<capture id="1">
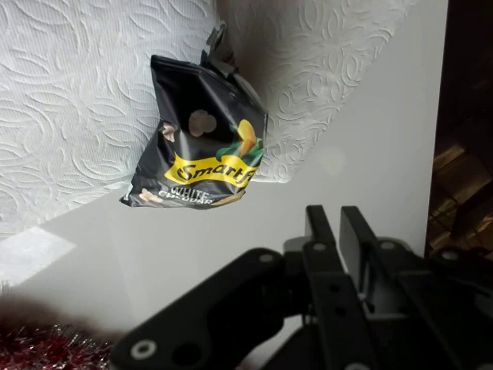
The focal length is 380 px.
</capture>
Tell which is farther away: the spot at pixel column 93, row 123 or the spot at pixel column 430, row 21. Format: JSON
{"estimate": "spot at pixel column 430, row 21"}
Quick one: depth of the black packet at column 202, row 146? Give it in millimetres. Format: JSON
{"estimate_mm": 231}
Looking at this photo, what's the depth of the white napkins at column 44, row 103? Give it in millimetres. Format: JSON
{"estimate_mm": 259}
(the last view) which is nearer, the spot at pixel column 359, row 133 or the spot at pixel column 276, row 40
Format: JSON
{"estimate": "spot at pixel column 276, row 40"}
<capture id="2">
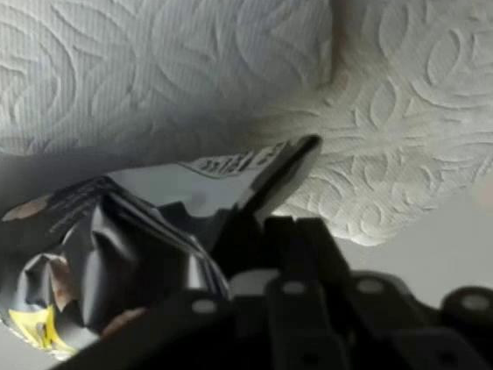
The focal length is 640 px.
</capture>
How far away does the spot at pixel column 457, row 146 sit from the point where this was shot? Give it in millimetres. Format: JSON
{"estimate_mm": 268}
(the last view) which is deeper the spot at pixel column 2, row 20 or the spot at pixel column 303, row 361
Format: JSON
{"estimate": "spot at pixel column 2, row 20"}
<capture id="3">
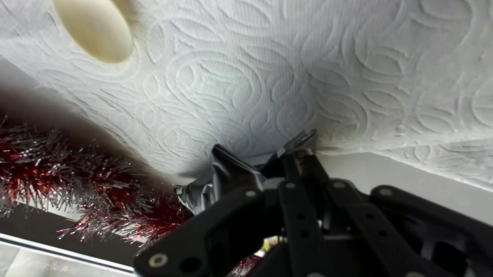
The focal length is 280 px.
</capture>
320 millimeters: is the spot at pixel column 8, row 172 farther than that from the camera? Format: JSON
{"estimate": false}
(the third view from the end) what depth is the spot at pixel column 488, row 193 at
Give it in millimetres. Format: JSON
{"estimate_mm": 2190}
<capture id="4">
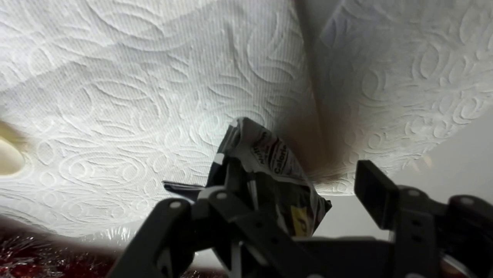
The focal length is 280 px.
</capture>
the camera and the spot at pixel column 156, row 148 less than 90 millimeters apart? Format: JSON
{"estimate": false}
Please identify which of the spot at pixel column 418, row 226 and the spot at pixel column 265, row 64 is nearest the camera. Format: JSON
{"estimate": "spot at pixel column 418, row 226"}
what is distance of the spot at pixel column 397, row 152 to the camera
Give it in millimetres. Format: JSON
{"estimate_mm": 266}
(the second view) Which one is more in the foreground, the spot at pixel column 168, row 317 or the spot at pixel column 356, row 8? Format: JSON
{"estimate": "spot at pixel column 168, row 317"}
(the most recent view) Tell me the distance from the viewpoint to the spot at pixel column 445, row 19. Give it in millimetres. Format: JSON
{"estimate_mm": 155}
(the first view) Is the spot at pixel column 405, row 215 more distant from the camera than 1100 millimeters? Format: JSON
{"estimate": false}
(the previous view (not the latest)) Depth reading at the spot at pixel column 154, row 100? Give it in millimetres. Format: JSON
{"estimate_mm": 192}
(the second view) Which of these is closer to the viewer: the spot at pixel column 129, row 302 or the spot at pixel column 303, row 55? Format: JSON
{"estimate": "spot at pixel column 129, row 302"}
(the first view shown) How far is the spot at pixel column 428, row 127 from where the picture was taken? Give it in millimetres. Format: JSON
{"estimate_mm": 495}
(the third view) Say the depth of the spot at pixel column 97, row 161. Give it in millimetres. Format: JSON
{"estimate_mm": 260}
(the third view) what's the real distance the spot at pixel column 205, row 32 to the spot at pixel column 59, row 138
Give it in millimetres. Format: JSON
{"estimate_mm": 183}
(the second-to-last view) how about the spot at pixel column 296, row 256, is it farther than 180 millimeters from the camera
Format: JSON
{"estimate": false}
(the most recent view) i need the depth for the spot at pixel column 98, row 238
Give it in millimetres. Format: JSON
{"estimate_mm": 328}
